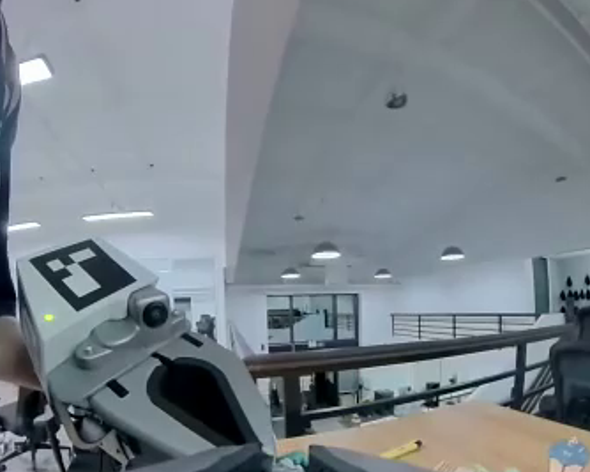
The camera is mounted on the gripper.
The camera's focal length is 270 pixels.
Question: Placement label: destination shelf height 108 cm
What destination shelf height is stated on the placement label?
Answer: 108 cm

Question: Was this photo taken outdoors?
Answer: No, it was taken indoors.

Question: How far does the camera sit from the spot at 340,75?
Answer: 2.64 metres.

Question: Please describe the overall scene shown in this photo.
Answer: The photo shows a bright indoor space with white walls, a high ceiling and several hanging lamps. In the left foreground is a grey and white device with a camera lens and a black-and-white square marker, and a wooden tabletop lies at the lower right. Dark railings run behind the table, with a glazed, dark-framed partition further back.

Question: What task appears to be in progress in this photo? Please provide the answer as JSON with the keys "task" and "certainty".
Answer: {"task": "A device bearing a camera and a black-and-white square marker is being held or positioned near a wooden tabletop; the exact purpose is unclear", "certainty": "low"}

